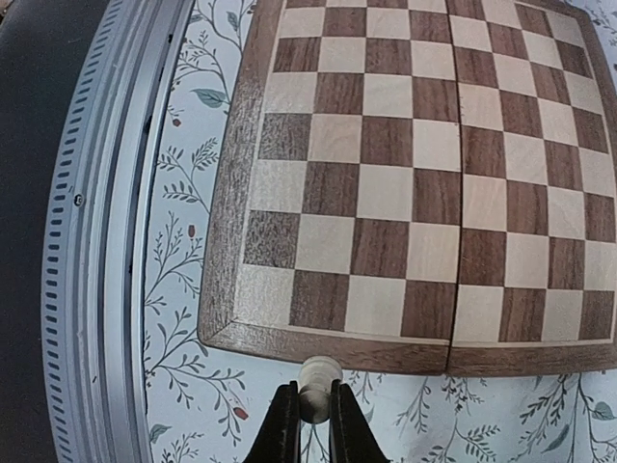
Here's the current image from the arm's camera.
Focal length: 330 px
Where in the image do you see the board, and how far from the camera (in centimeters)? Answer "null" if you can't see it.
x=386, y=193, 17.4 centimeters
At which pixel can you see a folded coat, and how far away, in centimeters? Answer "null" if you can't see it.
null
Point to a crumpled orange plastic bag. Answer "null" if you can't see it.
null
